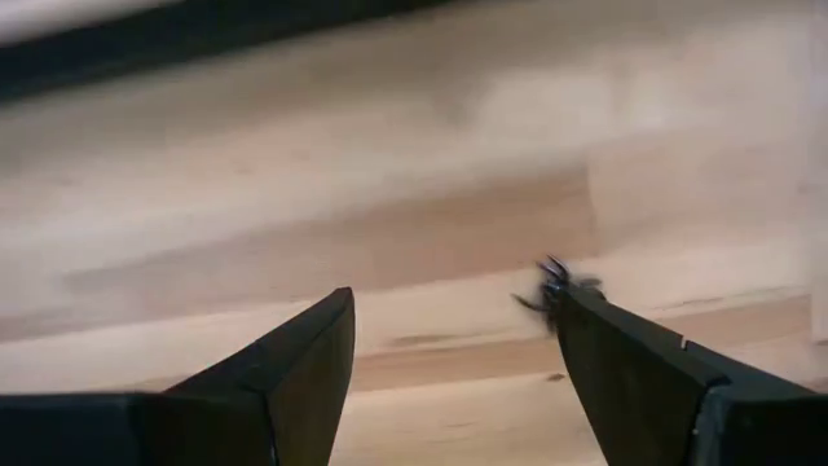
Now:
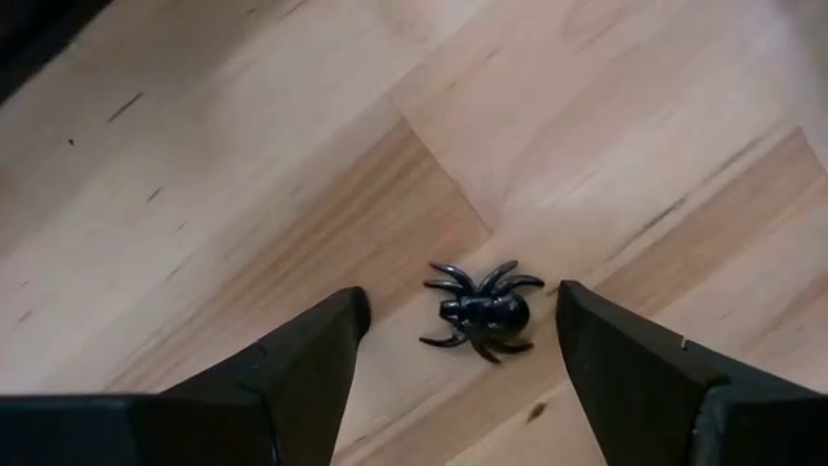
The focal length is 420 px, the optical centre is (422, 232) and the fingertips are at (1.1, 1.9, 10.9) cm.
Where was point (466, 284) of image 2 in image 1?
[565, 278]
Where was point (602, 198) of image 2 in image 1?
[676, 272]
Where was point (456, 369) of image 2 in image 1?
[522, 325]
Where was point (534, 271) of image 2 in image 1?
[607, 292]
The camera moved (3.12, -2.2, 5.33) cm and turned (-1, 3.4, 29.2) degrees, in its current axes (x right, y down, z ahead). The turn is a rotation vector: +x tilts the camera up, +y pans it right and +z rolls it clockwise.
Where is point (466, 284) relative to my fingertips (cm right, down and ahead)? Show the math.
In image 1: (565, 278)
Lens distortion: small
Corrected for the turn = (565, 278) rotated by (1, -3.4, -29.2) degrees = (541, 202)
Shift in y = 202 - 284 = -82 px
Pixels from centre = 202 - 232 = -30 px
Depth = (focal length * move down - pixels from centre * move ahead) / shift = (420 * (-2.2) - (-30) * 5.33) / (-82) = (-924 - (-159.9)) / (-82) = -764.1 / (-82) = 9.3 cm
Right of the camera = (x - centre x) * depth / focal length = (466 - 422) * 9.3 / 420 = 1.0 cm
Down from the camera = (y - centre y) * depth / focal length = (284 - 232) * 9.3 / 420 = 1.2 cm
From the fingertips = (right, down, depth) - fingertips = (1.0, 1.2, 9.3) - (1.1, 1.9, 10.9) = (-0.1, -0.7, -1.6) cm
Between the fingers? maybe
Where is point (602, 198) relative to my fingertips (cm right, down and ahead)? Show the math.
In image 1: (676, 272)
Lens distortion: small
Corrected for the turn = (676, 272) rotated by (1, -3.4, -29.2) degrees = (630, 145)
Shift in y = 145 - 198 = -53 px
Pixels from centre = 145 - 232 = -87 px
Depth = (focal length * move down - pixels from centre * move ahead) / shift = (420 * (-2.2) - (-87) * 5.33) / (-53) = (-924 - (-463.71)) / (-53) = -460.29 / (-53) = 8.7 cm
Right of the camera = (x - centre x) * depth / focal length = (602 - 422) * 8.7 / 420 = 3.7 cm
Down from the camera = (y - centre y) * depth / focal length = (198 - 232) * 8.7 / 420 = -0.7 cm
From the fingertips = (right, down, depth) - fingertips = (3.7, -0.7, 8.7) - (1.1, 1.9, 10.9) = (2.6, -2.6, -2.2) cm
Between the fingers? no
